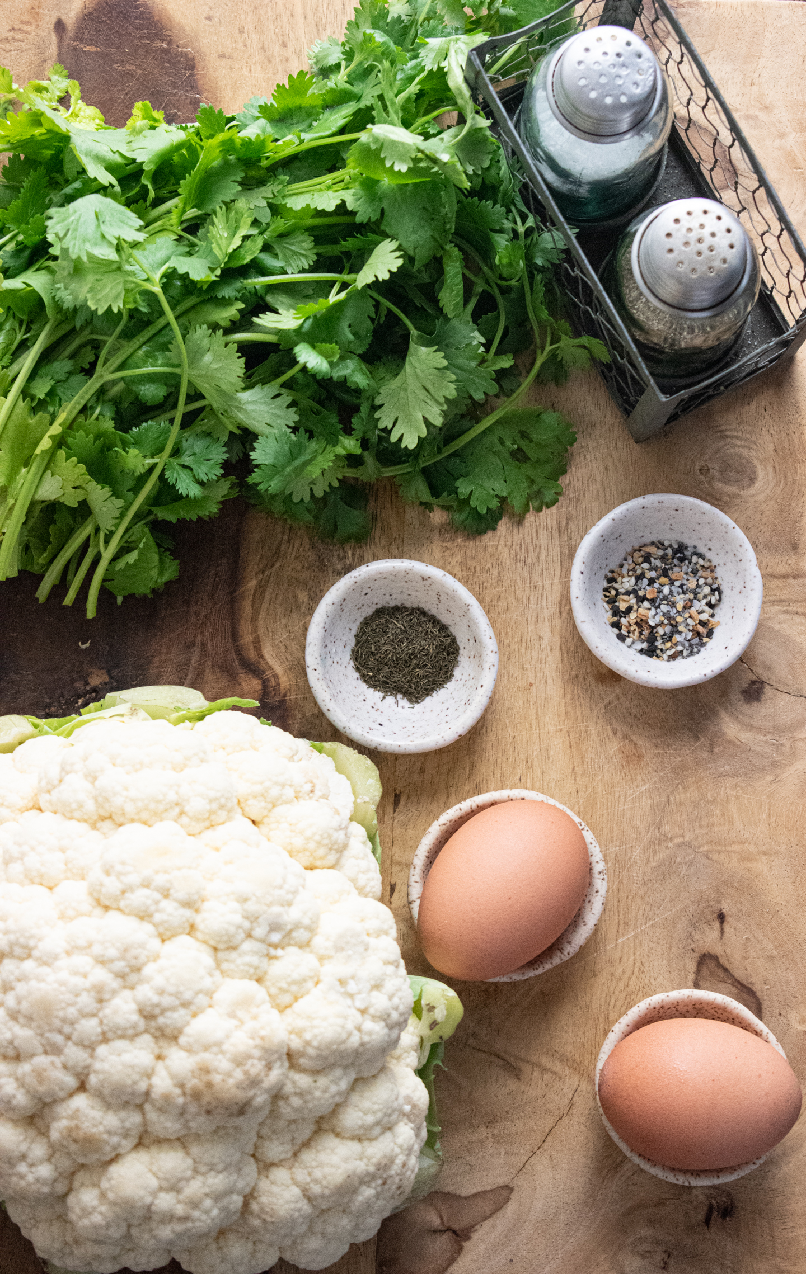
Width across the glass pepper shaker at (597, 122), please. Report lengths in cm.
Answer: About 4.2 centimeters.
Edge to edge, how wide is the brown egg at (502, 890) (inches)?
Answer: My estimate is 1.6 inches.
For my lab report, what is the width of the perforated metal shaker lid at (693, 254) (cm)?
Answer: It's about 3.1 centimeters across.
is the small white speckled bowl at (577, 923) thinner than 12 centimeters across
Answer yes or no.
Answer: Yes.
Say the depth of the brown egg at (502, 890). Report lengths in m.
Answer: 0.342 meters or so.
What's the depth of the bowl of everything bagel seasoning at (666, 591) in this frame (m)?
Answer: 0.390 meters, roughly.
